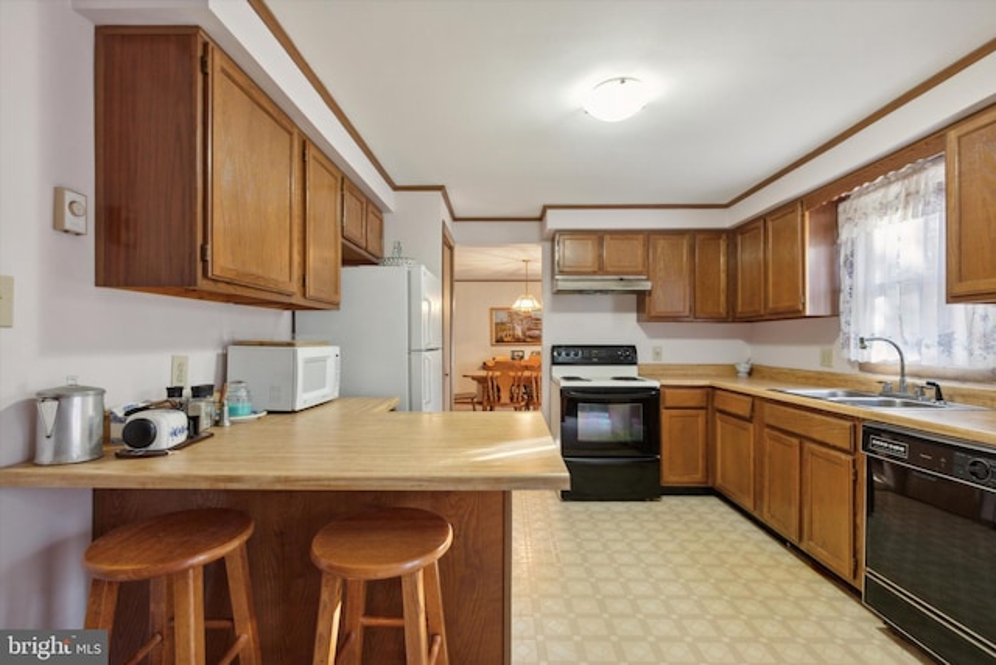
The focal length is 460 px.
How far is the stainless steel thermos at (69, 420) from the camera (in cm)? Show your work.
Edge pixels: (69, 384), (69, 463)
Physical size across the line of sight ~ 19.6 cm
Size in the image = 463 - 384 = 79 px
Distance = focal length * physical size / size in the image = 460 * 19.6 / 79 = 114.1 cm
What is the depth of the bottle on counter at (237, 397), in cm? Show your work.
Edge pixels: (234, 380), (241, 418)
Physical size across the line of sight ~ 14.9 cm
Size in the image = sqrt((241 - 234)**2 + (418 - 380)**2) = 39 px
Distance = focal length * physical size / size in the image = 460 * 14.9 / 39 = 175.7 cm
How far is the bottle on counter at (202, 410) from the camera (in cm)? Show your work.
Edge pixels: (200, 384), (200, 434)
Physical size across the line of sight ~ 16.1 cm
Size in the image = 434 - 384 = 50 px
Distance = focal length * physical size / size in the image = 460 * 16.1 / 50 = 148.1 cm
